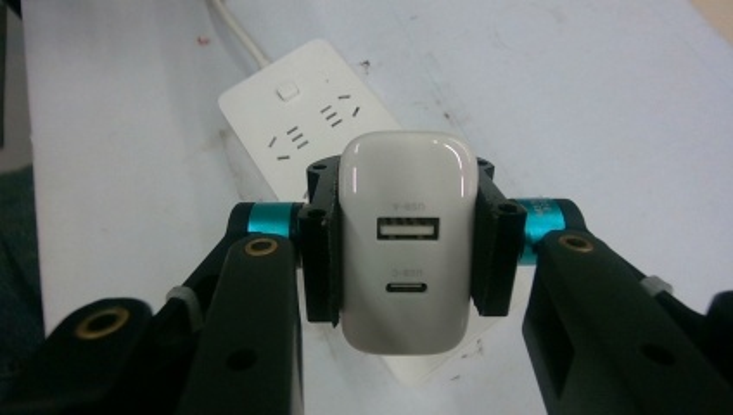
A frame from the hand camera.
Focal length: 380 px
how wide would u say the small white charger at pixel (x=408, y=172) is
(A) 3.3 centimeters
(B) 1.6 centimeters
A
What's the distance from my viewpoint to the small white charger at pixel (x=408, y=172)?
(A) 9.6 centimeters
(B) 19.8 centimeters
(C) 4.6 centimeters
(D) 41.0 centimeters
A
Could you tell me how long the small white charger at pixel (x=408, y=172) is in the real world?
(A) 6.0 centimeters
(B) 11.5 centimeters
A
